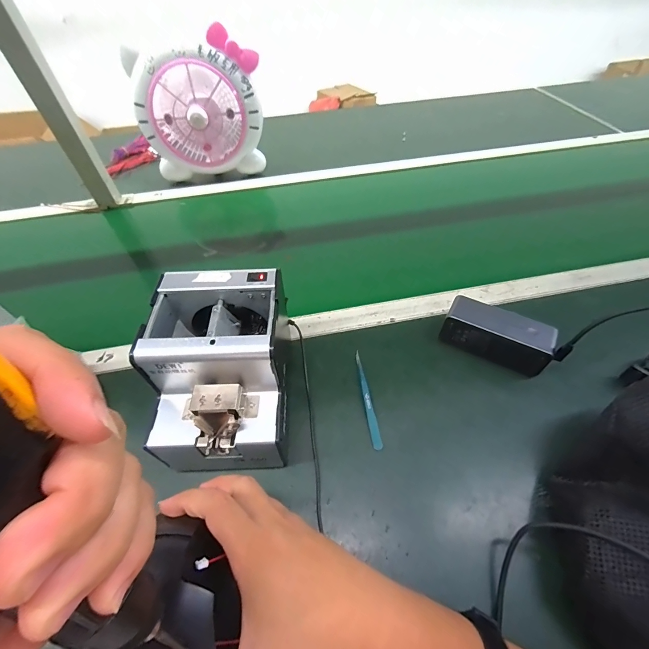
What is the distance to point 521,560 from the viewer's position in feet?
1.07

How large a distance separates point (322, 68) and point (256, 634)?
2515mm

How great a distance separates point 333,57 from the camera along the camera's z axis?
6.463ft

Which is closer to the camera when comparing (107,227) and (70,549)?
(70,549)

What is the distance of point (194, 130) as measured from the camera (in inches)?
28.11

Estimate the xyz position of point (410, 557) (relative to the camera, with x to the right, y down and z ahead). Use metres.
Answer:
(0.084, 0.226, 0.320)

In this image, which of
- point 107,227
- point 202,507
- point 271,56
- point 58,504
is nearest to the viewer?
point 58,504

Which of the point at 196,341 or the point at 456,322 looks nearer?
the point at 196,341

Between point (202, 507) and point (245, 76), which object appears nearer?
point (202, 507)

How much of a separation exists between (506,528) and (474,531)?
32 mm

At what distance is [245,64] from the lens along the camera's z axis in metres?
0.66

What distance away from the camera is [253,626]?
0.659ft

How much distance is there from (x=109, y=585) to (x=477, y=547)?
0.34m

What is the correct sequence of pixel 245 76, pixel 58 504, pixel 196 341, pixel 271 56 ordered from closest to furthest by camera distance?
pixel 58 504, pixel 196 341, pixel 245 76, pixel 271 56

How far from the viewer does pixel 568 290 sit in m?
0.52

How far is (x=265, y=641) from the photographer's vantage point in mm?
197

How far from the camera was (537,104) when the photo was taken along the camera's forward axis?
109.5cm

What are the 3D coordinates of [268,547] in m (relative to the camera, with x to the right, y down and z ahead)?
(-0.038, 0.149, 0.221)

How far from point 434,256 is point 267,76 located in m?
2.14

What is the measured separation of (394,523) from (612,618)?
17.5 centimetres

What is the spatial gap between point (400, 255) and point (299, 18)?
6.749ft

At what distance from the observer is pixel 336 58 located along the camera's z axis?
197.0 centimetres

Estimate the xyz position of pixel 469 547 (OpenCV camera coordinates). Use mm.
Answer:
(145, 222, 329)
